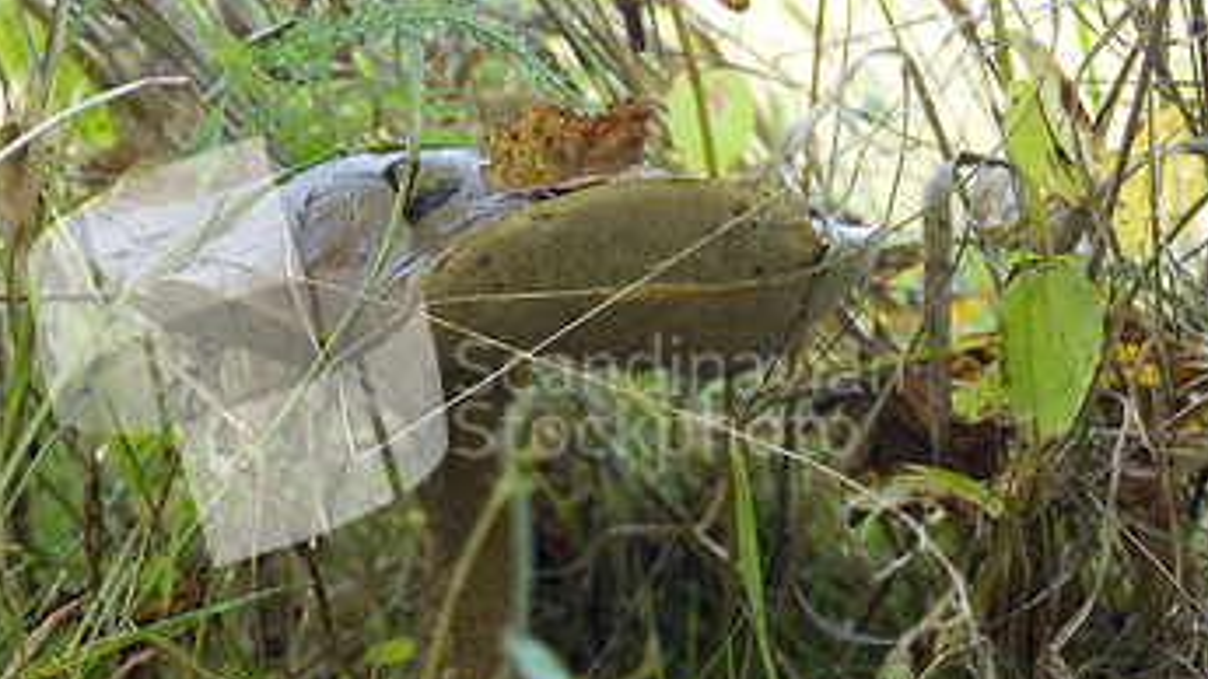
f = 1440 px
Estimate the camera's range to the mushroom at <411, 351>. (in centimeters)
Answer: 26.2 centimeters
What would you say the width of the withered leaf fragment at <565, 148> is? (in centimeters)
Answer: 1.3 centimeters
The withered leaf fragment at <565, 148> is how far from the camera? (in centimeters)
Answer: 23.4 centimeters
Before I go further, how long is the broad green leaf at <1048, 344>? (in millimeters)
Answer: 27 millimeters
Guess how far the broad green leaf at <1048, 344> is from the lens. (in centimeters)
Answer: 22.3 centimeters
